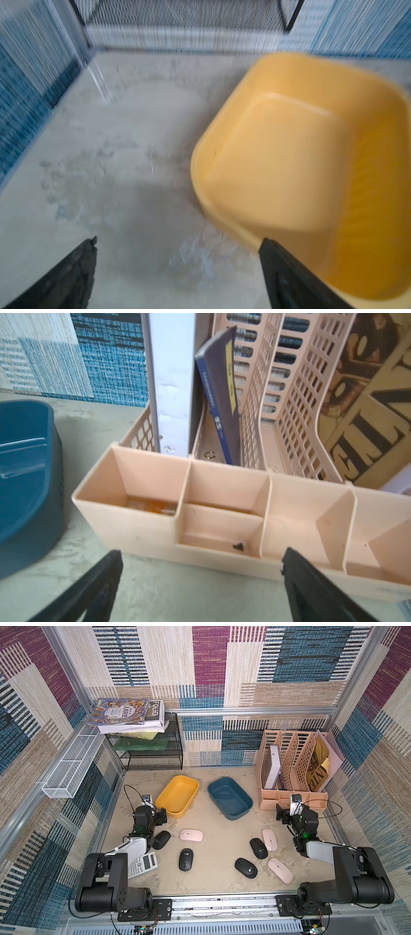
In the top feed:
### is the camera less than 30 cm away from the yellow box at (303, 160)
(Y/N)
Y

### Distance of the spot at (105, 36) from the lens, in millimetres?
approx. 347 mm

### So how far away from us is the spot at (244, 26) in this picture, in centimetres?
approx. 34.7 cm

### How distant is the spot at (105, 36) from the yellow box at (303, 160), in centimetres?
approx. 43.7 cm

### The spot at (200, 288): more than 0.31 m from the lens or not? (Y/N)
N

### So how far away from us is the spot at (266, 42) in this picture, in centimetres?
approx. 37.0 cm

